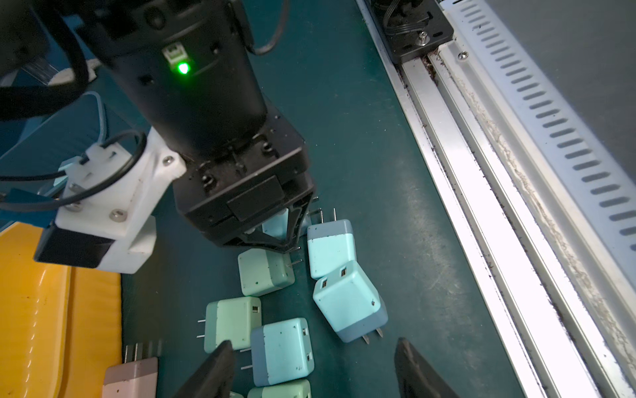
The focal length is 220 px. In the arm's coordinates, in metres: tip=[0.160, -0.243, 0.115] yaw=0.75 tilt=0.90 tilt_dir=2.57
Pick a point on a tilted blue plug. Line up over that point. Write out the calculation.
Tilted blue plug: pixel (347, 299)
Spot straight below the gripper: (344, 325)
Gap right in the image ≈ 0.004 m
Gap up in the image ≈ 0.016 m
Image right, in the arm's axes = (cos(yaw), sin(yaw)) = (cos(0.75), sin(0.75)) = (0.732, 0.682)
Image up, in the arm's axes = (-sin(yaw), cos(yaw)) = (-0.682, 0.732)
Move = gap right × image right + gap up × image up = 0.004 × (0.732, 0.682) + 0.016 × (-0.682, 0.732) = (-0.008, 0.014) m
New position = tip + move = (0.160, -0.243) + (-0.008, 0.014) = (0.152, -0.229) m
Length of the move = √((-0.008)² + 0.014²) = 0.016 m
Already lined up (within 0.02 m)? 0.016 < 0.02, so yes
